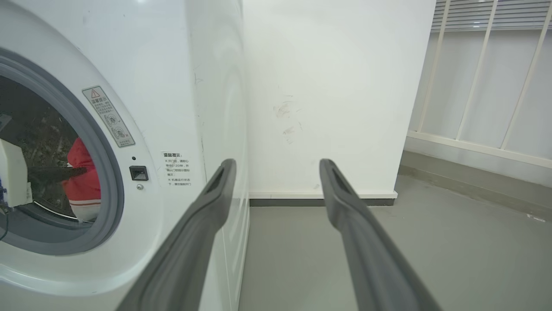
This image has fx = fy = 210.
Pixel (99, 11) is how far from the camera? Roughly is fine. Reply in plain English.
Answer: Around 210 mm.
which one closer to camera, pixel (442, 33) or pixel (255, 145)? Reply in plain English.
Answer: Pixel (255, 145).
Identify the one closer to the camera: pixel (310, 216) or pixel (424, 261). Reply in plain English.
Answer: Pixel (424, 261) is nearer.
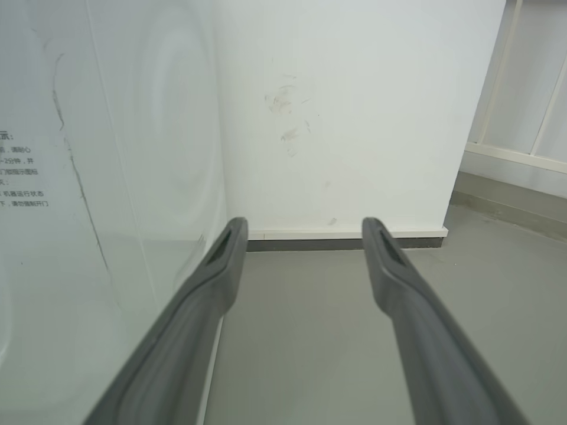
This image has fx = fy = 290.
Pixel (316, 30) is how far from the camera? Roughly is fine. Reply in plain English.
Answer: Around 689 mm.
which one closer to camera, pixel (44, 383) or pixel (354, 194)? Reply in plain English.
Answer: Pixel (44, 383).
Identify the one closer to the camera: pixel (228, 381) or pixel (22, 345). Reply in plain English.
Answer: Pixel (22, 345) is nearer.
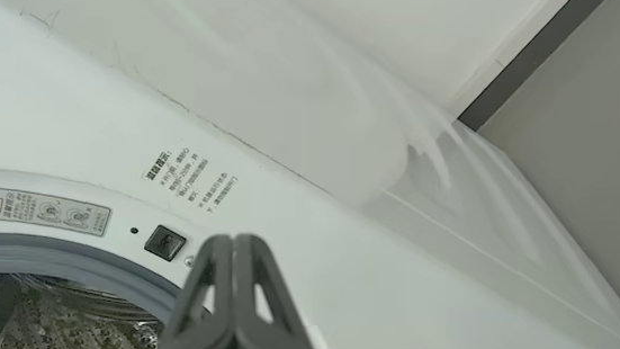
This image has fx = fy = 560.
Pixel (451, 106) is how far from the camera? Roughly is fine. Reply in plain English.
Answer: Around 1016 mm.
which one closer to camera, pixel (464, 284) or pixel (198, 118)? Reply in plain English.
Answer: Pixel (198, 118).
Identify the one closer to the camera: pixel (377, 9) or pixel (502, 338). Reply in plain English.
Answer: Pixel (502, 338) is nearer.
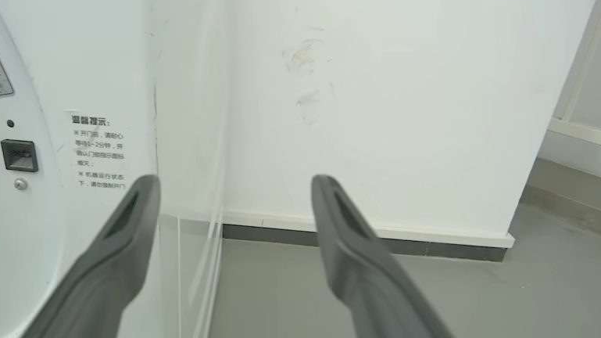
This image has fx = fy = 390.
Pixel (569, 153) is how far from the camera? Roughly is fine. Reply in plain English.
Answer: Around 1502 mm.
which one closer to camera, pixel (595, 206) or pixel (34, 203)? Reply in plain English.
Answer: Pixel (34, 203).
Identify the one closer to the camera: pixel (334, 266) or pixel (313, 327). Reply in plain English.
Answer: Pixel (334, 266) is nearer.
